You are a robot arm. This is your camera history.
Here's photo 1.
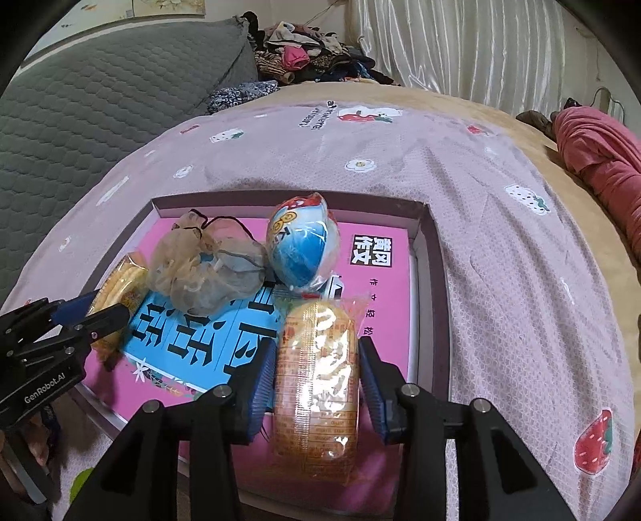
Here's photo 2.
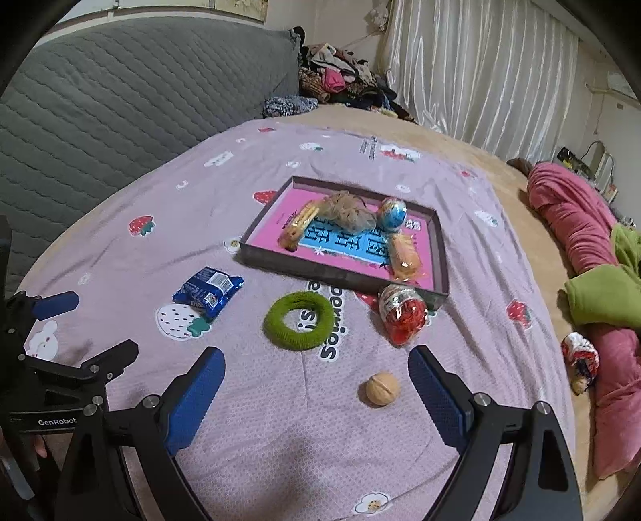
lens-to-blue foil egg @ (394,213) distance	15.5 in
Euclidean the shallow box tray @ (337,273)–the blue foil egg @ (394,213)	6.4 in
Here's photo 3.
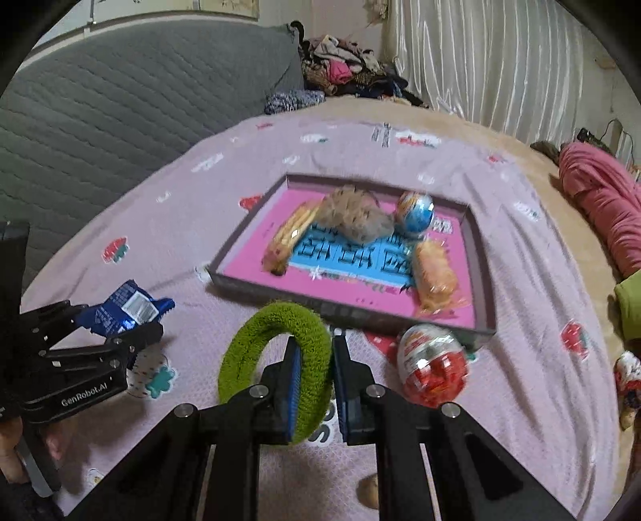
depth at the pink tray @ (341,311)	8.8 in
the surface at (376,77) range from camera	50.4 in
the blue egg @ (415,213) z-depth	11.0 in
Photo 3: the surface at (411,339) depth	7.2 in
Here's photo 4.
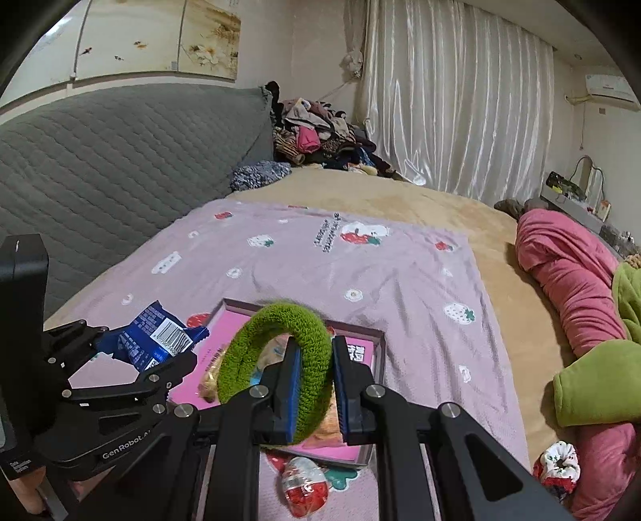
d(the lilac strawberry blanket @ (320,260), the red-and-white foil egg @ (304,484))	19.1 in
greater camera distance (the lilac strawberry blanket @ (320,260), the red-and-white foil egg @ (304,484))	the lilac strawberry blanket
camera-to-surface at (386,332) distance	16.7 in
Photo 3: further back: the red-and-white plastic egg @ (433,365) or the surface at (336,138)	the surface at (336,138)
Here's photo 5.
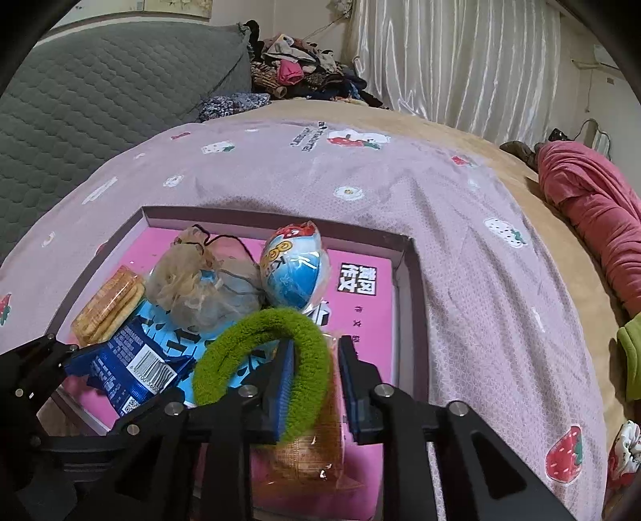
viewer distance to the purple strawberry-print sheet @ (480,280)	8.3 in
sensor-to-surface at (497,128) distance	63.6 in
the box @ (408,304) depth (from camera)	7.2 in
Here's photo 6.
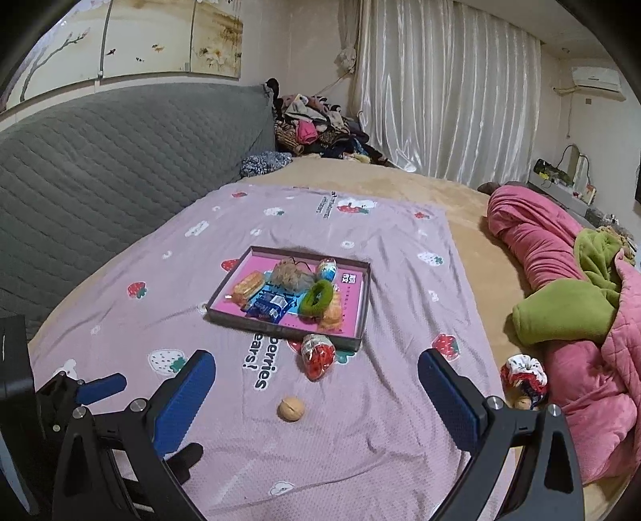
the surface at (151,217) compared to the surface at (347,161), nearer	the surface at (151,217)
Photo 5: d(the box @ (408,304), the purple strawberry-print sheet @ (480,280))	4.0 in
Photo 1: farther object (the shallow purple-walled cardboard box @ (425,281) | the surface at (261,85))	the surface at (261,85)
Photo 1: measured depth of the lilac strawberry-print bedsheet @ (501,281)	6.3 in
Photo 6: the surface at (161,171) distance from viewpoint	30.4 in
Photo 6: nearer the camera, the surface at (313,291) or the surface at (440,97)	the surface at (313,291)
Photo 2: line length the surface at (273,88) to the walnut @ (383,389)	58.7 in
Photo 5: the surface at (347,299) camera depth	7.6 in
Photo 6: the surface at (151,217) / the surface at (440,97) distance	106.8 in
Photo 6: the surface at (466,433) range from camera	2.4 in
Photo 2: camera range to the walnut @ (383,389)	8.3 in
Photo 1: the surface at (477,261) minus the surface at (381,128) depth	-7.8 in
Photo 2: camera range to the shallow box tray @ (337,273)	12.9 in
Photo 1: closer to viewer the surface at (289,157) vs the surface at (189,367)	the surface at (189,367)
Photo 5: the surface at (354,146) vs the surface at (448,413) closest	the surface at (448,413)
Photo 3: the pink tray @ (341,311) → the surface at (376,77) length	73.2 in
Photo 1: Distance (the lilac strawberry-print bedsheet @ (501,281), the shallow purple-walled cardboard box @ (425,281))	2.9 in
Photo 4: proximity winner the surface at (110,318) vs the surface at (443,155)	the surface at (110,318)
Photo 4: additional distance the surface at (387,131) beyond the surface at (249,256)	53.9 in
